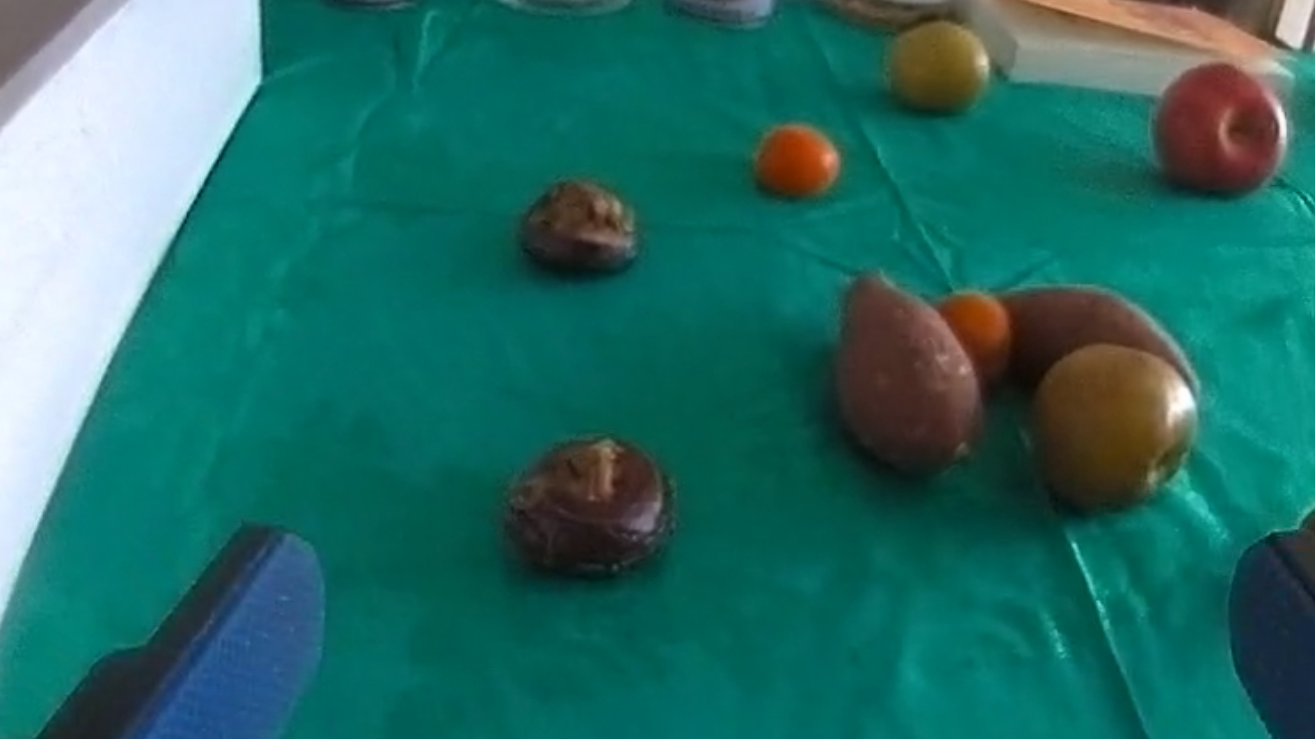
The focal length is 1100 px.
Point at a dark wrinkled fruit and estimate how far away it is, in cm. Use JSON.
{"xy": [590, 508], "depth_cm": 25.8}
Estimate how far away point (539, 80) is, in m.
0.536
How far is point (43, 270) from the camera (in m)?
0.243
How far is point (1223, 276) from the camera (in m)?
0.453
